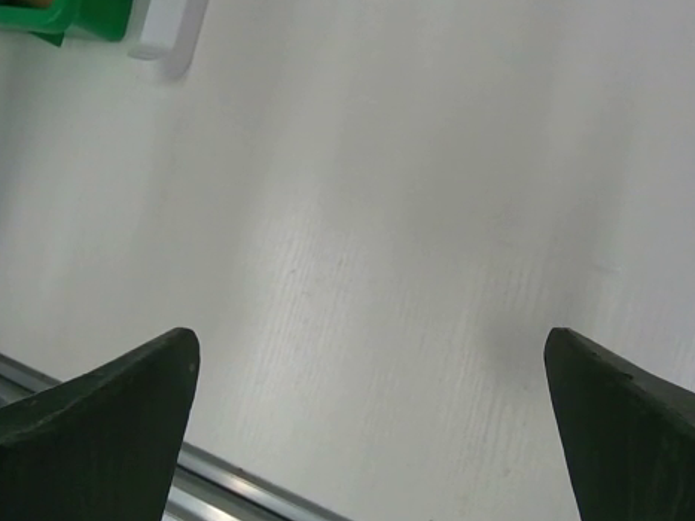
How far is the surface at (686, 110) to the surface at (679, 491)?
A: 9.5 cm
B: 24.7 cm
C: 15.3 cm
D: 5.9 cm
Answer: B
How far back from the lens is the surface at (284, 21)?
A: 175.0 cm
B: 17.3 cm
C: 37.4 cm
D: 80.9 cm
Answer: C
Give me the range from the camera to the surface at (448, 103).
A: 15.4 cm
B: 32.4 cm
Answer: B
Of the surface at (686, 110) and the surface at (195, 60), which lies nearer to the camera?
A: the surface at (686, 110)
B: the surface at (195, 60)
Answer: A
